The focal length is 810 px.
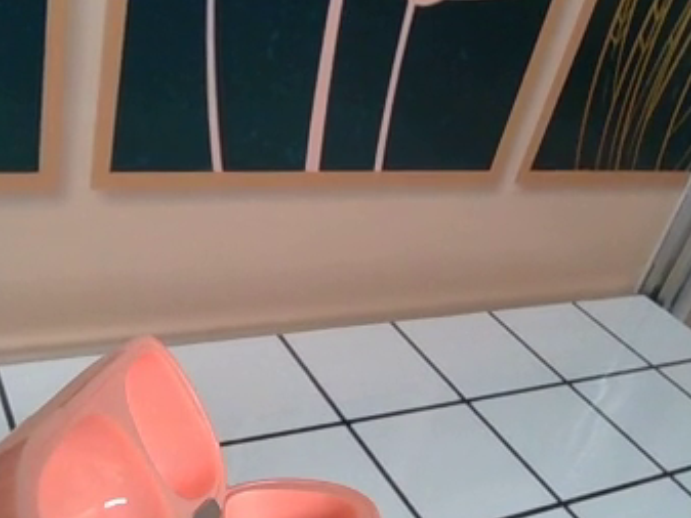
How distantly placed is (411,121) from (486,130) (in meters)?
0.074

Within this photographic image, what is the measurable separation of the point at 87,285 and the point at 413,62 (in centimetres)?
26.6

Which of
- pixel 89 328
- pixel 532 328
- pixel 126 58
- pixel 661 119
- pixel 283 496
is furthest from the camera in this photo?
pixel 661 119

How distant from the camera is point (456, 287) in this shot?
71.2 centimetres

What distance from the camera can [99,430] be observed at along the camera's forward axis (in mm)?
73

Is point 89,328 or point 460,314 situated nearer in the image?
point 89,328

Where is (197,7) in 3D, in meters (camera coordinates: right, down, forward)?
(-0.085, -0.144, 0.471)

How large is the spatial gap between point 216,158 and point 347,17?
0.397 feet

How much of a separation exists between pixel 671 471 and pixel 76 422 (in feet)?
1.840

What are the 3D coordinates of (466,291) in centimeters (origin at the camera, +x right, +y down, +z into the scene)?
(10.4, 3.0, 72.1)

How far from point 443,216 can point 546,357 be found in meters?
0.138

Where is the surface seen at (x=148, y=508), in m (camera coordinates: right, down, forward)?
(-0.019, 0.024, 0.073)

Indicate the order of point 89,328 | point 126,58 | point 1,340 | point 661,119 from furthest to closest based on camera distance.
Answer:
point 661,119 > point 89,328 > point 1,340 > point 126,58

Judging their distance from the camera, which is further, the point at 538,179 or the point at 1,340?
the point at 538,179

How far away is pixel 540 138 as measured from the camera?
26.32 inches

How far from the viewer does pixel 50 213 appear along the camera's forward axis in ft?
1.594

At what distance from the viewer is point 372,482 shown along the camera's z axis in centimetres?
47.4

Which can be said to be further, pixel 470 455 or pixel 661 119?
pixel 661 119

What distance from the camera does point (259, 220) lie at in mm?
570

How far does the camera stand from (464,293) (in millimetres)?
722

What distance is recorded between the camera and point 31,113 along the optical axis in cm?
45.1

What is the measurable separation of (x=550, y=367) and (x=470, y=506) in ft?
0.627

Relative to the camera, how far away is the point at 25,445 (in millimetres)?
61
